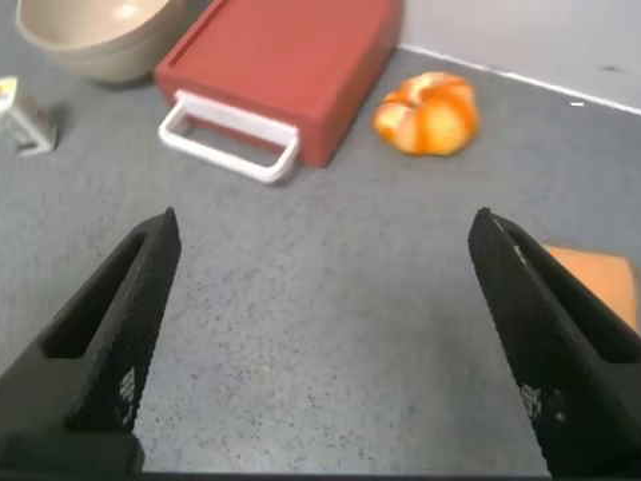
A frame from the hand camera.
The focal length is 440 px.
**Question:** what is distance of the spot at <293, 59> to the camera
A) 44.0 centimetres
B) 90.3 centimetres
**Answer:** A

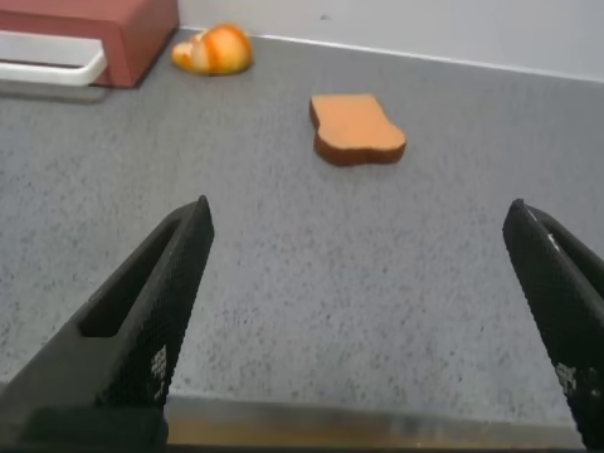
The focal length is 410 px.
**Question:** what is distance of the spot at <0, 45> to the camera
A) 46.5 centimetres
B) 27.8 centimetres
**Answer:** A

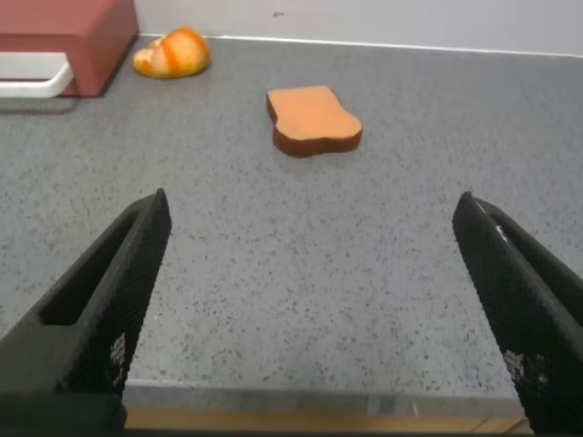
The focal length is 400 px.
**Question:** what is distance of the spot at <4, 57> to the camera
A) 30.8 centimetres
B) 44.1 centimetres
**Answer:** B

